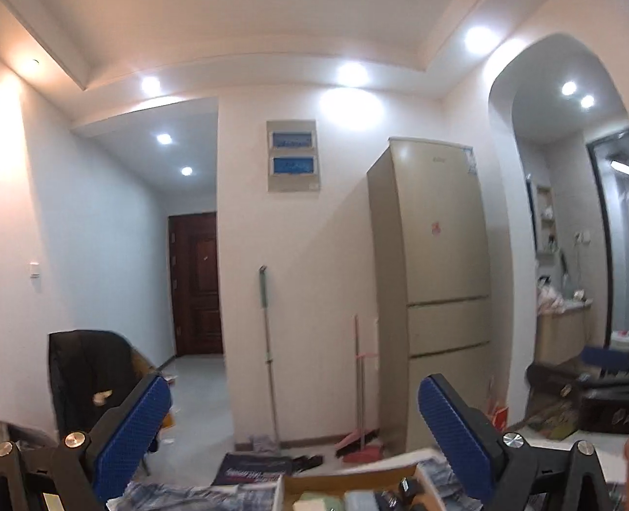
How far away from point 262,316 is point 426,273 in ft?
3.144

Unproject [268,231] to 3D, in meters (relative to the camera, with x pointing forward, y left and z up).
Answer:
(1.785, 0.272, 0.144)

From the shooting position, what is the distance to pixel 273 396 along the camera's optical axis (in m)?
1.668

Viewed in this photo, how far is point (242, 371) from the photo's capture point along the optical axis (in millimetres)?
1666

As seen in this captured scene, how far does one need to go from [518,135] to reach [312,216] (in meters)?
2.219

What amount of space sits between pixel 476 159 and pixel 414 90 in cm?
71.9

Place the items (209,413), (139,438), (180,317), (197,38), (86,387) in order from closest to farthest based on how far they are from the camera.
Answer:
(139,438), (86,387), (197,38), (209,413), (180,317)

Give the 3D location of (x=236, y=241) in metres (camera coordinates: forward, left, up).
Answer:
(1.753, 0.466, 0.088)

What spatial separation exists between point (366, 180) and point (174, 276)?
344.3cm

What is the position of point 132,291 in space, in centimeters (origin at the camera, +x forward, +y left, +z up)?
(290.7, 203.3, -36.5)

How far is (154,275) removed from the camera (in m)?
3.609

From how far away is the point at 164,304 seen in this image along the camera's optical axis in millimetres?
3894

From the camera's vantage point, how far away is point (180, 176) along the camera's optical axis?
11.283ft

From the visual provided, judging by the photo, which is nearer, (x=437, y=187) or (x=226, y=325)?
(x=437, y=187)

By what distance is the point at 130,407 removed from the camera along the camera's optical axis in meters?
0.075

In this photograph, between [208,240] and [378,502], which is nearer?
[378,502]

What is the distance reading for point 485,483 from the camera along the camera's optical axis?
0.181ft

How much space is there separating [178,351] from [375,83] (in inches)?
168.51

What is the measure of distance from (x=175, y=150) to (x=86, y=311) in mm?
1780

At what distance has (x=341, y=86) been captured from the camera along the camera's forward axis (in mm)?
1959

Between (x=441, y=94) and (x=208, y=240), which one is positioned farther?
(x=208, y=240)

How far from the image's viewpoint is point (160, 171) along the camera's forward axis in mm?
3179

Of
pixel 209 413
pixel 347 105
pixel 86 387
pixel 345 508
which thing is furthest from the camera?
pixel 209 413
